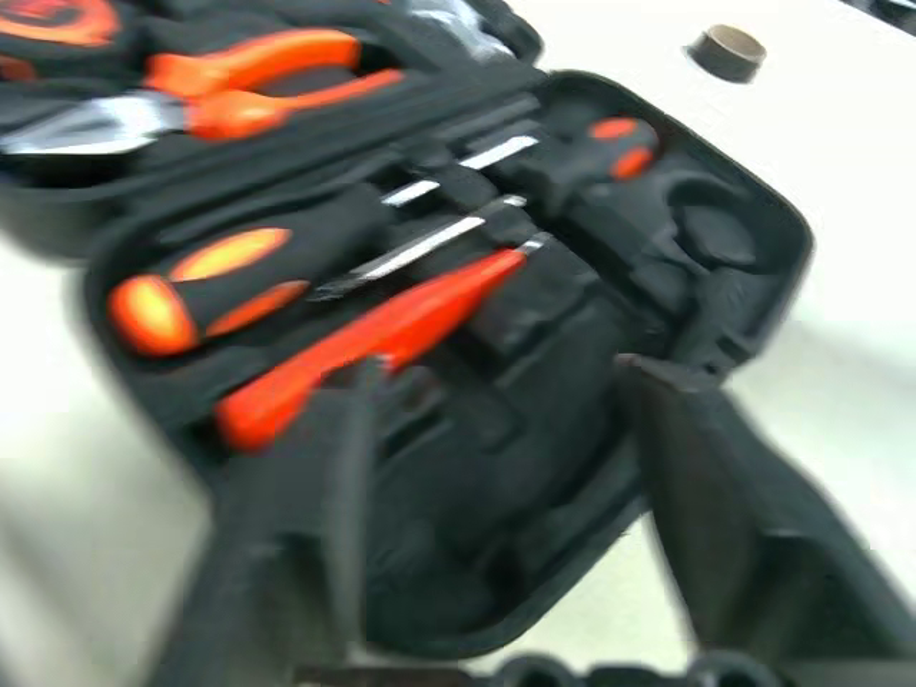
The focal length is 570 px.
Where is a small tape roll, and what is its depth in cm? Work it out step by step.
Location: (724, 53)
Edges: (701, 36), (757, 71)
Size in pixels = √((757 − 701)² + (71 − 36)²) = 66 px
True size ≈ 4.3 cm
Depth = focal length × true size / size in pixels = 570 × 4.3 / 66 = 37.1 cm
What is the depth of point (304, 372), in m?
0.128
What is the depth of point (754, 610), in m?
0.070
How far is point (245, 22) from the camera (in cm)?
20.4
